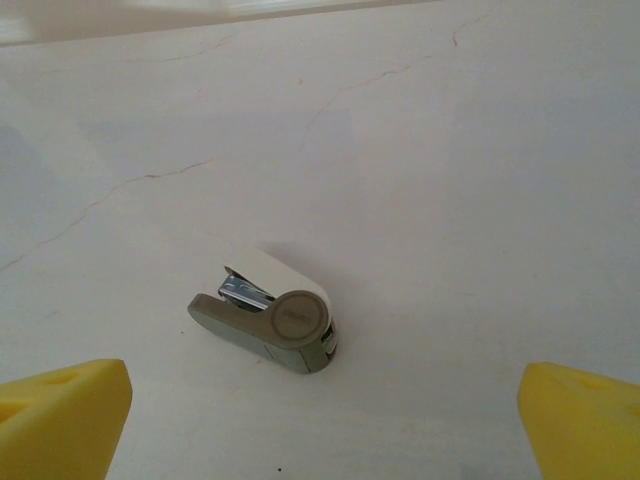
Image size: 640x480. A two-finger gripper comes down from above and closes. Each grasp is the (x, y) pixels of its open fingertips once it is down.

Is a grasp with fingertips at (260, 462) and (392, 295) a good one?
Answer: No

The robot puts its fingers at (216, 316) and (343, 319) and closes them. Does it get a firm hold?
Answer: No

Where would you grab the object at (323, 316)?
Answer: [[235, 373], [314, 268]]

